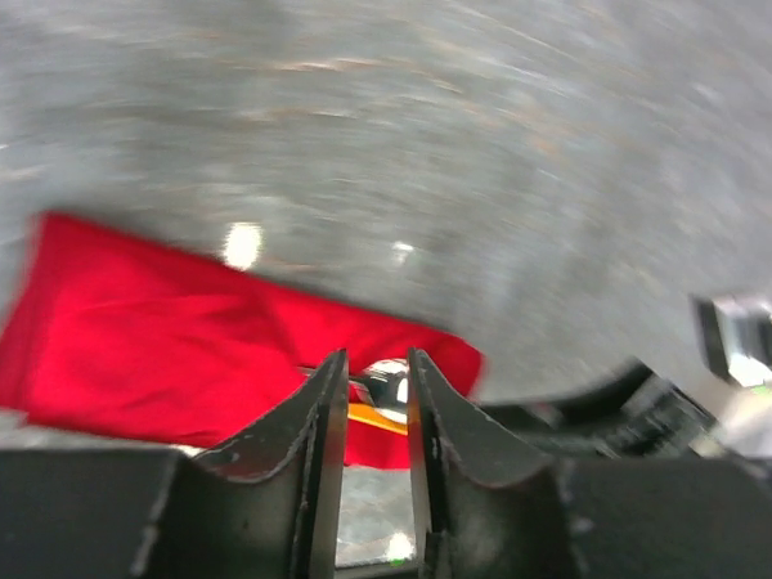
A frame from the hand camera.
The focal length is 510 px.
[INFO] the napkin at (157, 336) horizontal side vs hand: Left
